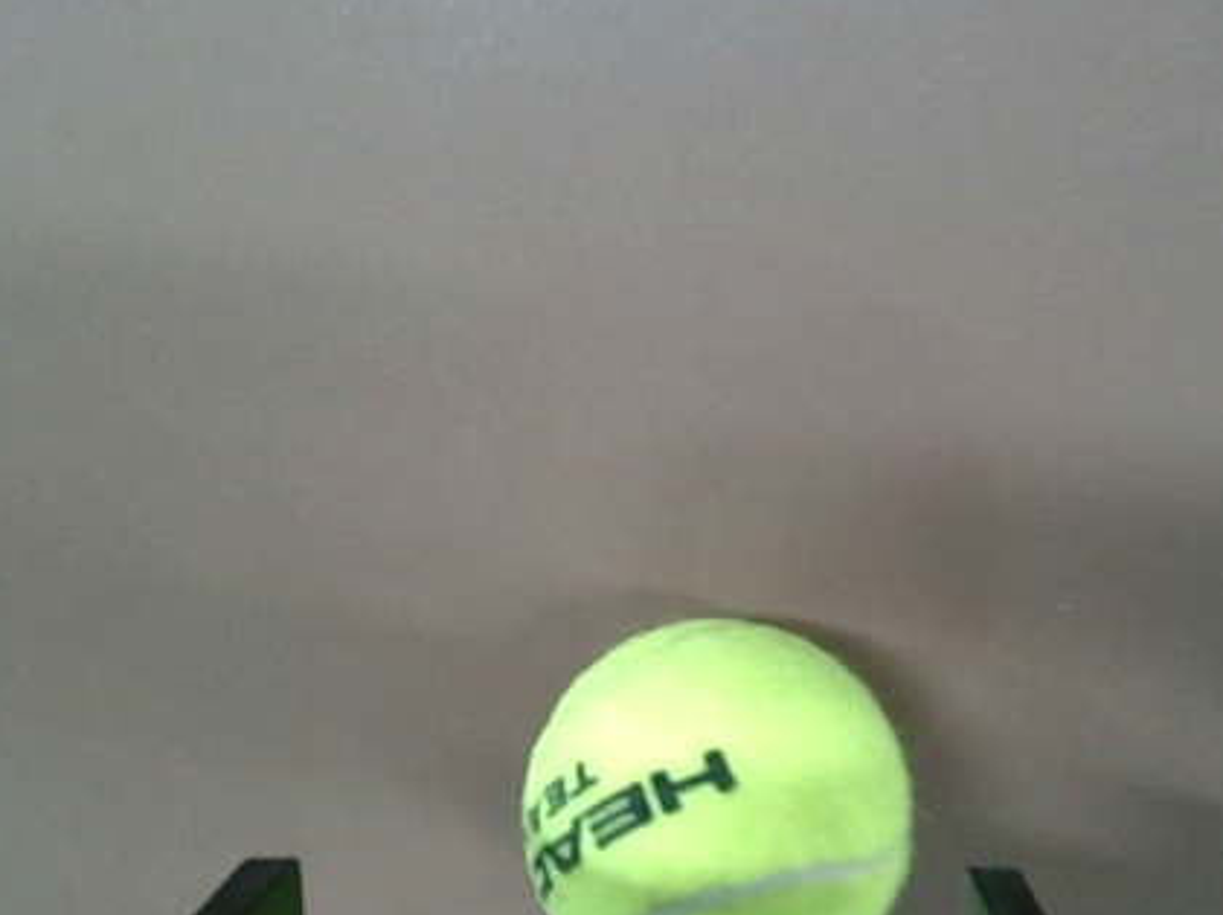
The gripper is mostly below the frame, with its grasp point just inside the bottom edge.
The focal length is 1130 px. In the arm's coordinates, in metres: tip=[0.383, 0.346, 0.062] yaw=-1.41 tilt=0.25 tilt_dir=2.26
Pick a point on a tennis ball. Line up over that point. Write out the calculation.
Tennis ball: pixel (718, 806)
Going straight down, the gripper lands at: (657, 859)
Gap right in the picture ≈ 0.008 m
Gap up in the picture ≈ 0.008 m
Picture right, in the arm's axes = (cos(yaw), sin(yaw)) = (cos(-1.41), sin(-1.41)) = (0.160, -0.987)
Picture up, in the arm's axes = (-sin(yaw), cos(yaw)) = (0.987, 0.160)
Move = gap right * picture right + gap up * picture up = 0.008 * (0.160, -0.987) + 0.008 * (0.987, 0.160) = (0.009, -0.007) m
Goal = tip + move = (0.383, 0.346) + (0.009, -0.007) = (0.392, 0.339) m
Distance to move = sqrt(0.009^2 + (-0.007)^2) = 0.011 m
Lined up to begin with (within 0.02 m)? 0.011 < 0.02, so yes
